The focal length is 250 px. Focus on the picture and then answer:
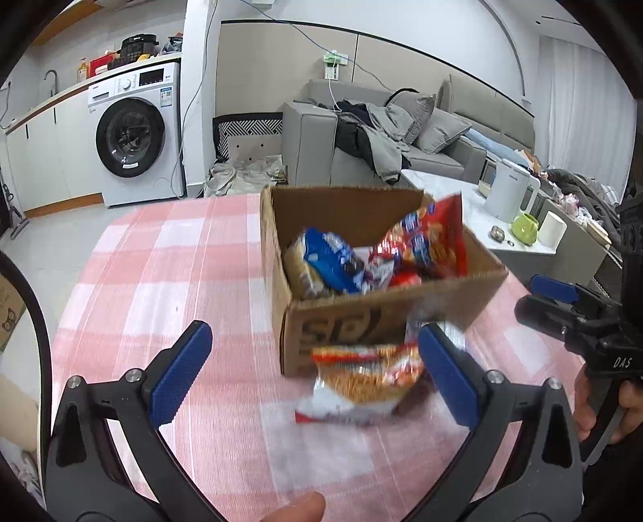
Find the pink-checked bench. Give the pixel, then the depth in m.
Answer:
(161,281), 0.326 m

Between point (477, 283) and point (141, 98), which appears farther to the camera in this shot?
point (141, 98)

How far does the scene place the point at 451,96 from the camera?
7.800 feet

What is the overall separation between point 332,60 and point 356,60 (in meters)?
0.272

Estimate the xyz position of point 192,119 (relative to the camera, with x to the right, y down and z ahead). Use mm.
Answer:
(-870, -943, 1398)

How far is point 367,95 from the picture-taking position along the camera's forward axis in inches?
86.34

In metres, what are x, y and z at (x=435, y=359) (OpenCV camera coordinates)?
(0.052, 0.046, 0.092)

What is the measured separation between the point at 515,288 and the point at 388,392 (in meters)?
0.394

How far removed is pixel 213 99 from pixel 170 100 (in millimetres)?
844

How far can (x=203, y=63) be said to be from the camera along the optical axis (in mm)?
1193

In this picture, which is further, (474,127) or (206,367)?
(474,127)

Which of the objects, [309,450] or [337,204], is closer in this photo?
[309,450]

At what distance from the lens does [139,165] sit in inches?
53.77

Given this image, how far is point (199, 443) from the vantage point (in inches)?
6.48

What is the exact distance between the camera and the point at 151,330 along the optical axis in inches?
10.13

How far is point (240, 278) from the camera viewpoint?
0.355 m

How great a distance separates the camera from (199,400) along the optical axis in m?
0.202

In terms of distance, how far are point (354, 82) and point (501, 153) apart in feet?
6.297
